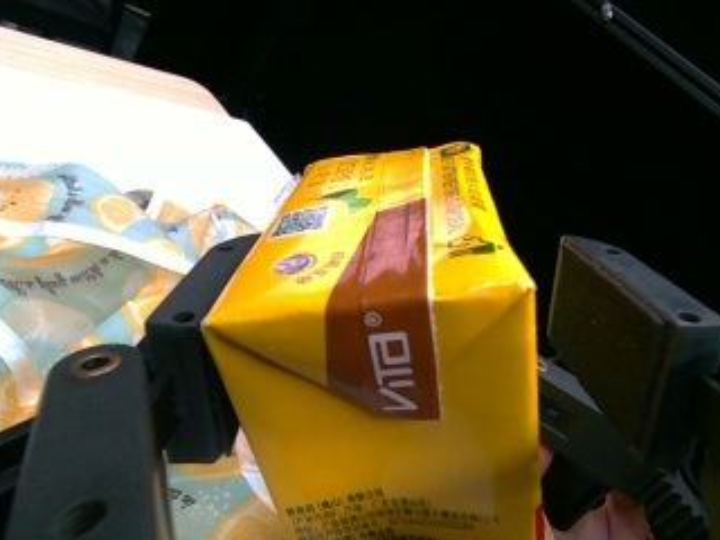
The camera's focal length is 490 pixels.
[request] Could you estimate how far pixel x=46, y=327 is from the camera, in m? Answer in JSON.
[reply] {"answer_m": 0.163}
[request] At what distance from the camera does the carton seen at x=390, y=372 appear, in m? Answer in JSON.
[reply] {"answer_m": 0.070}
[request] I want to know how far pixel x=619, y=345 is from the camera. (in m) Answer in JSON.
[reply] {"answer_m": 0.079}
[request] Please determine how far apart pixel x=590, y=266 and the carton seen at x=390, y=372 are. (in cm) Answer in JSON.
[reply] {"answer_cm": 4.4}
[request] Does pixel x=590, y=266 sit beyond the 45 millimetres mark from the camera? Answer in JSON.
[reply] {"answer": true}
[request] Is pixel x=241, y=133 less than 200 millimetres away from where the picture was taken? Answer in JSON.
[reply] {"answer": false}
